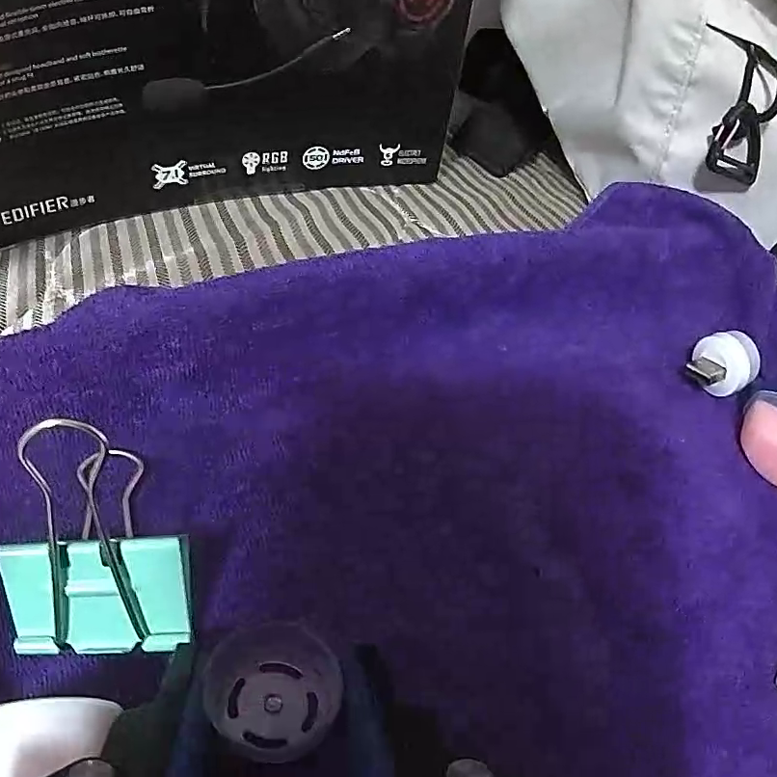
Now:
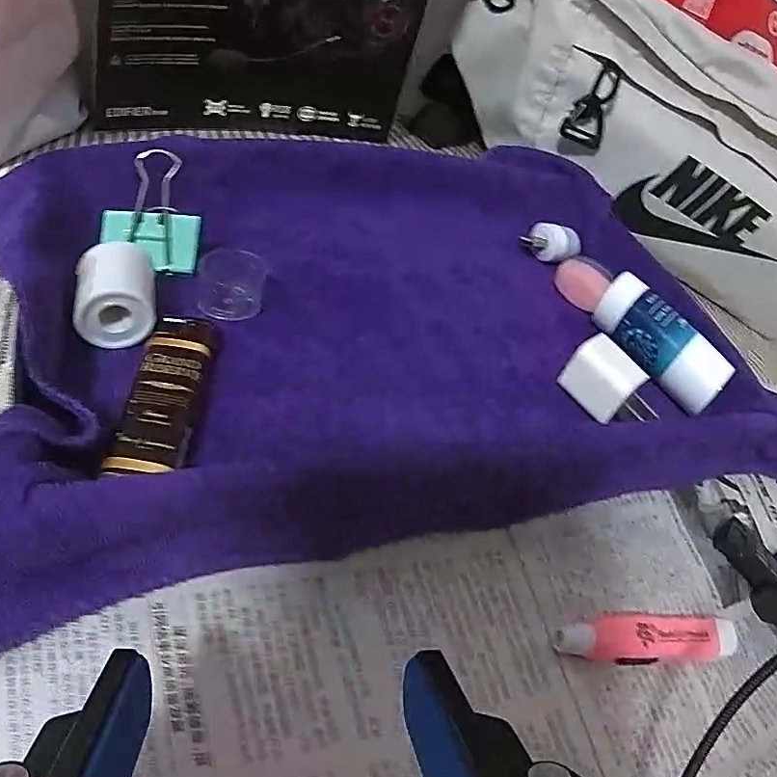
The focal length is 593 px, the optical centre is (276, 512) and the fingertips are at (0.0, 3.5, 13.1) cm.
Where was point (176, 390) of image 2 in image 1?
out of view
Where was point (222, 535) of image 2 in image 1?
out of view
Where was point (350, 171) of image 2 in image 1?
[410, 294]
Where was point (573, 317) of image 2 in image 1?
[770, 507]
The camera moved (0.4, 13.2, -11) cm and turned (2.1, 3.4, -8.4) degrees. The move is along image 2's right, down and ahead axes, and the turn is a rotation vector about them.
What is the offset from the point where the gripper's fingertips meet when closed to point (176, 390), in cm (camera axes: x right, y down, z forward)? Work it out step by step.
In image 1: out of view, so can't triangulate
Estimated depth: about 18.9 cm
Right of the camera: about -3.3 cm
Down from the camera: about -4.0 cm
Offset = (right, down, depth) - fingertips = (-3.3, -4.0, 18.9) - (0.0, 3.5, 13.1) = (-3.3, -7.5, 5.8) cm
Between the fingers? no
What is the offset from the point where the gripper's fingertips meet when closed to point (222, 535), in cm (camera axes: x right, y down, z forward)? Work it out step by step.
In image 1: out of view, so can't triangulate
Estimated depth: about 15.9 cm
Right of the camera = (x - centre x) * depth / focal length = (222 - 276) * 15.9 / 593 = -1.4 cm
Down from the camera = (y - centre y) * depth / focal length = (535 - 512) * 15.9 / 593 = 0.6 cm
Offset = (right, down, depth) - fingertips = (-1.4, 0.6, 15.9) - (0.0, 3.5, 13.1) = (-1.4, -2.9, 2.8) cm
Between the fingers? no
